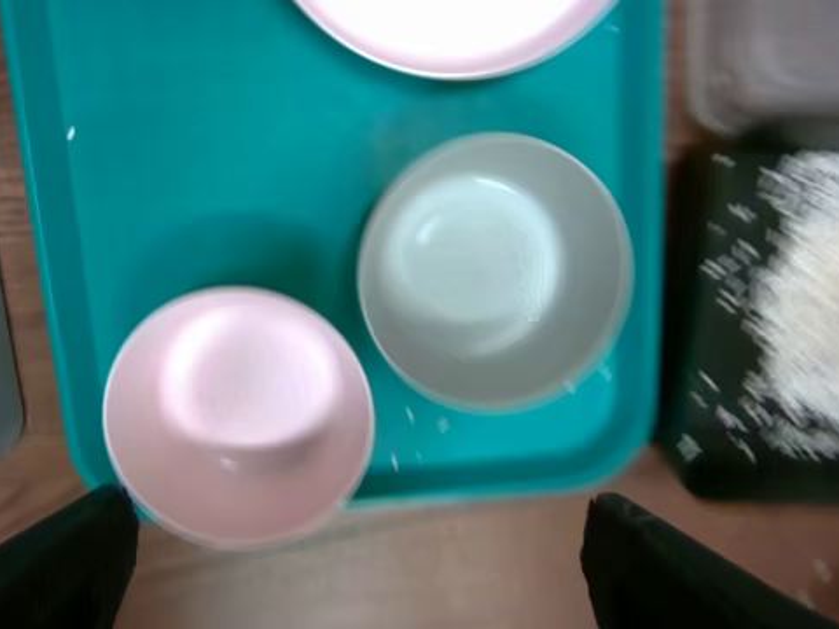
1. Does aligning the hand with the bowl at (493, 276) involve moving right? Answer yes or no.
Yes
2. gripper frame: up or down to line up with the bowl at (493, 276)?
Down
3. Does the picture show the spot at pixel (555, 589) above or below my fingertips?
Below
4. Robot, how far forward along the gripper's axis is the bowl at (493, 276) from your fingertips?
Around 0.195 m
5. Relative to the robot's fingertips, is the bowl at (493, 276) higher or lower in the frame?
Higher
